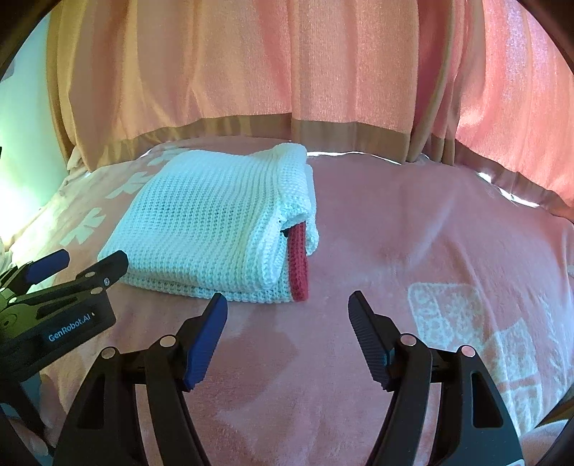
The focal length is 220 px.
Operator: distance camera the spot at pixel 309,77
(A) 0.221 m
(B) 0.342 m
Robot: (B)
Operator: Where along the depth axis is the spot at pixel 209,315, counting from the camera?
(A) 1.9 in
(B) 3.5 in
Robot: (B)
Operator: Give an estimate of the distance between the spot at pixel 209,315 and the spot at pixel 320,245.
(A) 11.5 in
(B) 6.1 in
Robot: (B)
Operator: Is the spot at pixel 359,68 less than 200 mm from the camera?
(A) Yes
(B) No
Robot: (B)
